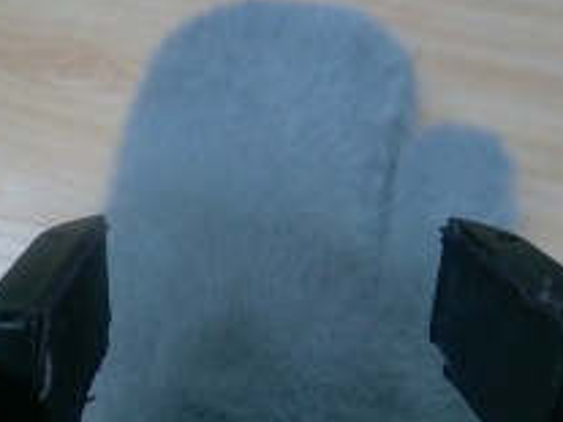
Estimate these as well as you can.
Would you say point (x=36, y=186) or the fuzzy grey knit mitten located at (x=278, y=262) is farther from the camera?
My answer is point (x=36, y=186).

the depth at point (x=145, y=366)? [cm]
Roughly 11.1 centimetres.

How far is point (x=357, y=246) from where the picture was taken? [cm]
About 12.7 centimetres.

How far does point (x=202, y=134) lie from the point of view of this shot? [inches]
Roughly 6.1 inches.

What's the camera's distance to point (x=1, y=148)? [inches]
Its depth is about 7.5 inches.

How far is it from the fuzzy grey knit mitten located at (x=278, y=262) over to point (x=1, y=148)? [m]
About 0.118 metres, straight-line.

